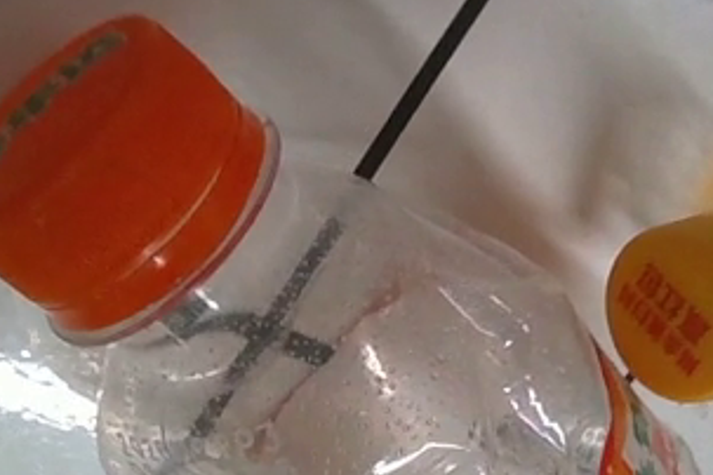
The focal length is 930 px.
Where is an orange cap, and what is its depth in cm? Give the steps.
Location: (111, 177)
Opposite edges: (12, 284), (207, 74)
Size in pixels = √((207 - 12)² + (284 - 74)²) = 287 px
True size ≈ 2.7 cm
Depth = focal length × true size / size in pixels = 930 × 2.7 / 287 = 8.7 cm
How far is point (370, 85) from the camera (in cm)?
13.8
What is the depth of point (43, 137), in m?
0.087
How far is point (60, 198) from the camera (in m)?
0.085
